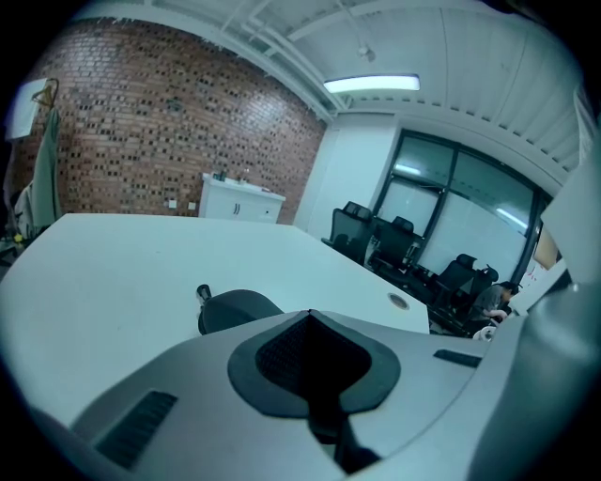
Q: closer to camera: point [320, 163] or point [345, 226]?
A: Point [345, 226].
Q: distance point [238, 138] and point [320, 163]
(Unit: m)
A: Approximately 1.49 m.
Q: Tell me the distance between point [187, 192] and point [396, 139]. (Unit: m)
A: Approximately 3.03 m.
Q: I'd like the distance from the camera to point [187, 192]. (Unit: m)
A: Approximately 1.36 m.
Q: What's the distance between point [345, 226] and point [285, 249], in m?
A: Approximately 1.20 m.
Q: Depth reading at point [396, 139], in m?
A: Approximately 1.74 m.
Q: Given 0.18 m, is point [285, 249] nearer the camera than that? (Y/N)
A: N.
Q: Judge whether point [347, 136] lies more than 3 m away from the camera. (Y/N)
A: N.
